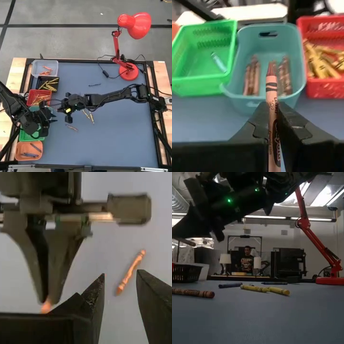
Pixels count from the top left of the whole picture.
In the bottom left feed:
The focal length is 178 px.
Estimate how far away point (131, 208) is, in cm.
13.0
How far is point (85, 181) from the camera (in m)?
0.40
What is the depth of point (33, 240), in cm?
15.7
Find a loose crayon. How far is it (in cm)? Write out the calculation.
Pixel: (130, 272)
Opposite edges: (116, 295), (144, 249)
Size in the image = sqrt((144 - 116)^2 + (295 - 249)^2) = 54 px
Real size: about 9.0 cm
Depth = focal length * real size / size in the image = 178 * 9.0 / 54 = 29.7 cm
